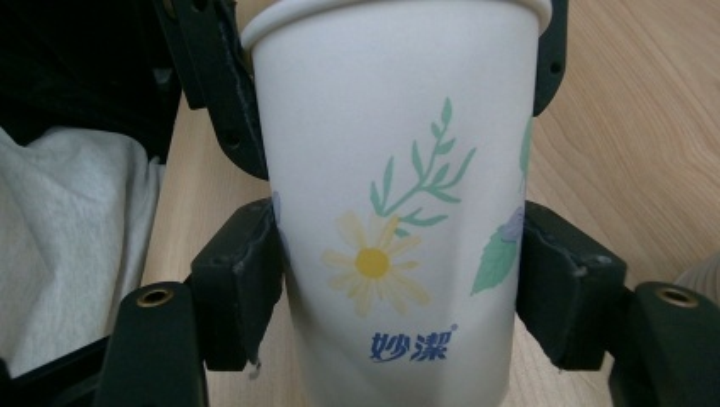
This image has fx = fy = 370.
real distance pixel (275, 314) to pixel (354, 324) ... 12.6 cm
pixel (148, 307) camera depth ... 5.9 cm
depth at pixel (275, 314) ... 18.4 cm
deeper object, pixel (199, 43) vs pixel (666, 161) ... pixel (666, 161)
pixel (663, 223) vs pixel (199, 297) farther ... pixel (663, 223)
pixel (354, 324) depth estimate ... 6.8 cm
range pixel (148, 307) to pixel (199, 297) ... 0.8 cm
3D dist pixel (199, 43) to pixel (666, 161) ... 23.5 cm
